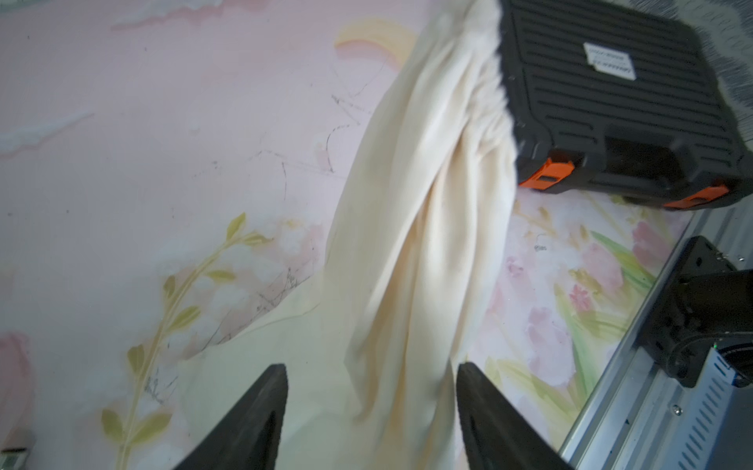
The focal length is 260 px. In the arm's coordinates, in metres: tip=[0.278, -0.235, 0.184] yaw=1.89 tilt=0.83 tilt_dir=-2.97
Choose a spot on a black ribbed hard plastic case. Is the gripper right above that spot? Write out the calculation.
Black ribbed hard plastic case: at (641, 139)
Where the gripper would land: (345, 350)
Error right in the image ≈ 0.346 m
Error up in the image ≈ 0.214 m
Image right, in the arm's axes = (cos(yaw), sin(yaw)) = (cos(1.89), sin(1.89)) = (-0.314, 0.949)
Image up, in the arm's axes = (-sin(yaw), cos(yaw)) = (-0.949, -0.314)
Move = error right × image right + error up × image up = 0.346 × (-0.314, 0.949) + 0.214 × (-0.949, -0.314) = (-0.312, 0.261) m
Goal = tip + move = (0.278, -0.235) + (-0.312, 0.261) = (-0.034, 0.026) m
Distance to move = √((-0.312)² + 0.261²) = 0.407 m
Lined up (within 0.02 m)? 0.407 ≥ 0.02, so no
